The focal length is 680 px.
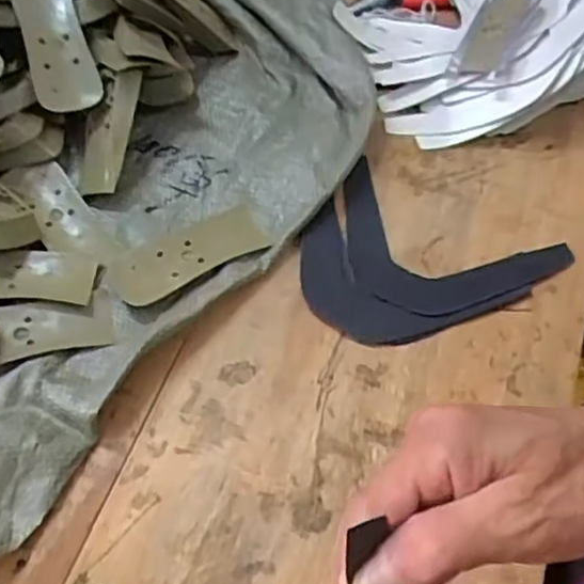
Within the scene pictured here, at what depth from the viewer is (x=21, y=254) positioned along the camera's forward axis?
17.87 inches

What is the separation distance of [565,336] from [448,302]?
0.245ft

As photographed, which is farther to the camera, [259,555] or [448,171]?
[448,171]

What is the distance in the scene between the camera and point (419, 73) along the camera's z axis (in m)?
0.546

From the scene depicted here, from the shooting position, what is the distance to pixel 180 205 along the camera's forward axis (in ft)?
1.616

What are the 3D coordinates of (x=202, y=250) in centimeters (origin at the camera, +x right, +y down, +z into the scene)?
(-6.0, -2.8, 45.9)

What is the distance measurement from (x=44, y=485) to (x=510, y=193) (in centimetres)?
36.8

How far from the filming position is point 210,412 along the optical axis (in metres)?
0.406

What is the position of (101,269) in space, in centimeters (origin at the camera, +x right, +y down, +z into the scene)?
(-12.7, -1.5, 45.7)

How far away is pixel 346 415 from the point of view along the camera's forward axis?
15.95 inches

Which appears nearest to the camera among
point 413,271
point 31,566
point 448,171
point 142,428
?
point 31,566

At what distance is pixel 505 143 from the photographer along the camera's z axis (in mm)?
525

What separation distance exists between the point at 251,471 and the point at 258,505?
0.020 metres

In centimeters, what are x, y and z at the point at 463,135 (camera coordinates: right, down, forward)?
(12.9, -11.8, 52.1)

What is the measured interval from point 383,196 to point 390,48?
14.3 cm

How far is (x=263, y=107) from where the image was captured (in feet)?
1.753

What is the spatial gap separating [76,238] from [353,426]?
226mm

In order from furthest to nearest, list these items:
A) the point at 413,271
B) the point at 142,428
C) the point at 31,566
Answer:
the point at 413,271 → the point at 142,428 → the point at 31,566

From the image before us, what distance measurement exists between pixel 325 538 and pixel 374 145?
0.290 meters

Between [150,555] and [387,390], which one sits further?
[387,390]

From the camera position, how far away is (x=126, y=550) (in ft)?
1.193

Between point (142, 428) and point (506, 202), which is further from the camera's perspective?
point (506, 202)

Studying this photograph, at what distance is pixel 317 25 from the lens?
0.549 m
